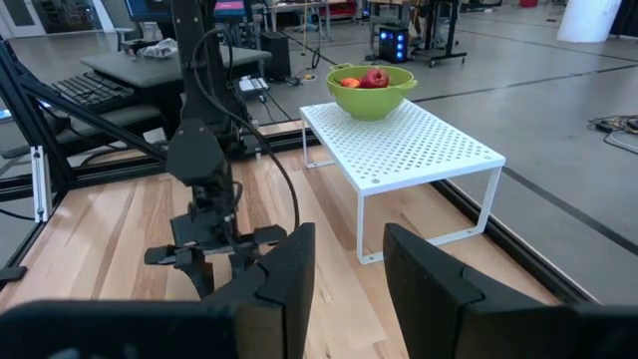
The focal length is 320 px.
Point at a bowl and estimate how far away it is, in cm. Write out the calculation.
Position in the image: (369, 104)
Endpoints: (330, 90), (405, 94)
Size in pixels = sqrt((405 - 330)^2 + (94 - 90)^2) = 75 px
Actual size ≈ 12.3 cm
Depth = focal length * actual size / size in pixels = 320 * 12.3 / 75 = 52.5 cm
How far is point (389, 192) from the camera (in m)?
0.62
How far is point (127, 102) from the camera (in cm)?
91.8
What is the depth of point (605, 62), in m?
4.66
